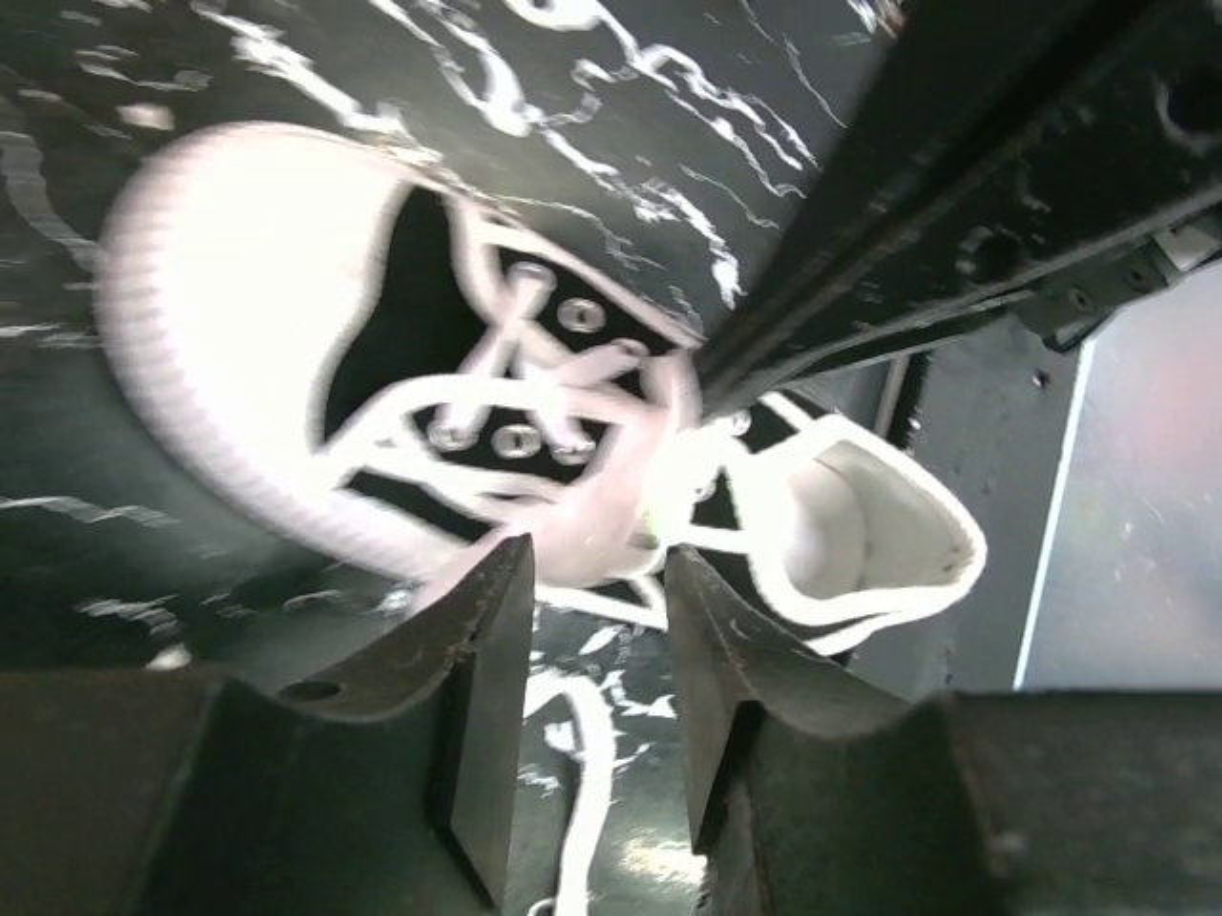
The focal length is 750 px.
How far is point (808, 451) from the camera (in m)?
0.19
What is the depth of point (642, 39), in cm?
26.6
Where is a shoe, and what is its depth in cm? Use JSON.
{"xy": [384, 367], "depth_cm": 17.2}
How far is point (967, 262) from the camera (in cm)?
11.4
